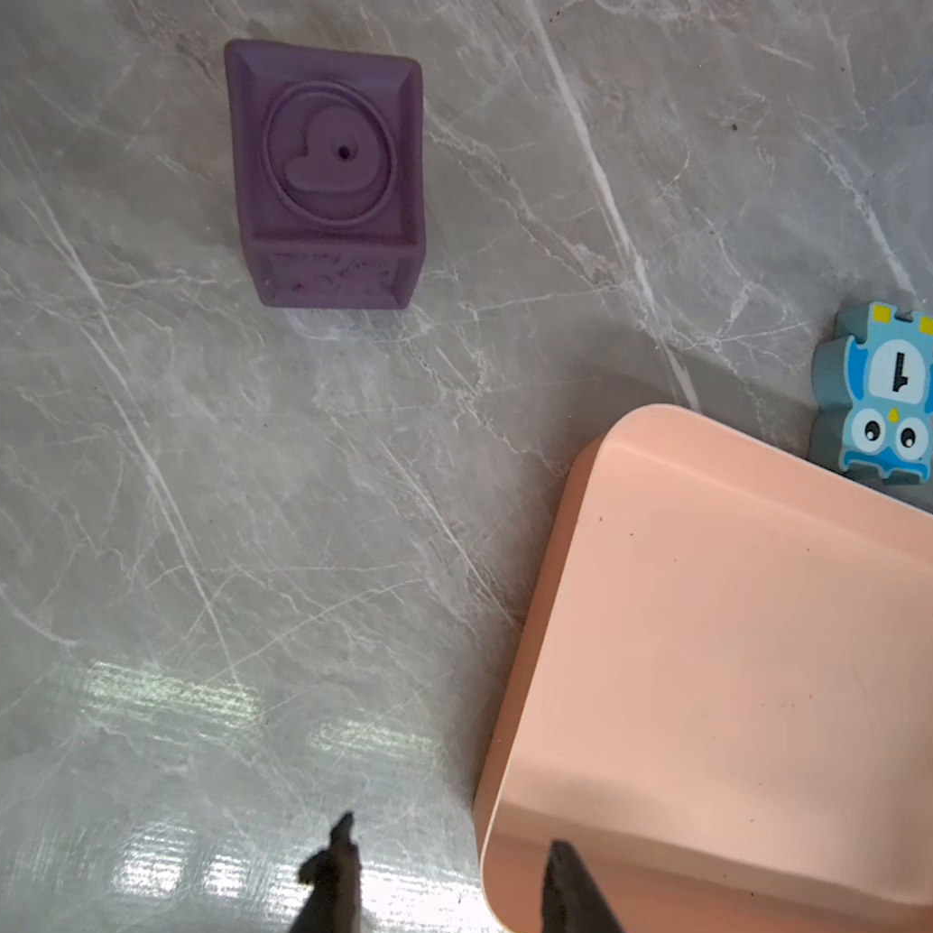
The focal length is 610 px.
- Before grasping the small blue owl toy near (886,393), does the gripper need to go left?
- no
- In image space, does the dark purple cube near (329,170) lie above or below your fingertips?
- The dark purple cube near (329,170) appears above the fingertips in the picture.
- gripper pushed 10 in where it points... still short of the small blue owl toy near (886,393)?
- no
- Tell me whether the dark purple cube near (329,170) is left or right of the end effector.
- Left, that's it.
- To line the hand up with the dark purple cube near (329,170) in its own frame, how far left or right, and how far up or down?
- The sideways and vertical offset from the gripper's axis to the dark purple cube near (329,170) is 4 cm to the left and 10 cm up.
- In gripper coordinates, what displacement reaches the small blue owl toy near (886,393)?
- It's 18 cm to the right, 2 cm up and 20 cm forward.
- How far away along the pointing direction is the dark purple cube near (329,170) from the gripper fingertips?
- 14 cm.
